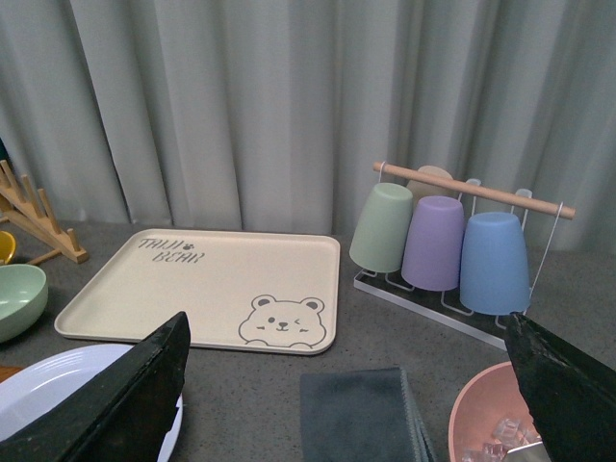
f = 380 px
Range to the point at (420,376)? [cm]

44.1 centimetres.

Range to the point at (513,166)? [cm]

63.6 centimetres.

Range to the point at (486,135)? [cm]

64.8 centimetres.

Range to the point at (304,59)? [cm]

57.0 centimetres.

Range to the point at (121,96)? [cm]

61.9 centimetres.

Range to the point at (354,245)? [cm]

54.1 centimetres.

